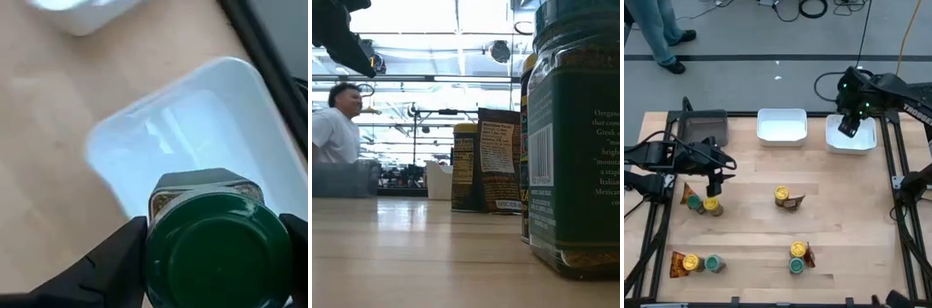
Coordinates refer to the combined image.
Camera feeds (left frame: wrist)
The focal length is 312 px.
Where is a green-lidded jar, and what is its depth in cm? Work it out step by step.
Pixel: (217, 262)
Edge pixels: (144, 255), (292, 255)
Size in pixels = 292 - 144 = 148 px
Actual size ≈ 4.1 cm
Depth = focal length · actual size / size in pixels = 312 · 4.1 / 148 = 8.6 cm
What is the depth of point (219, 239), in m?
0.083
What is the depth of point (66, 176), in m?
0.292
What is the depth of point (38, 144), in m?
0.286
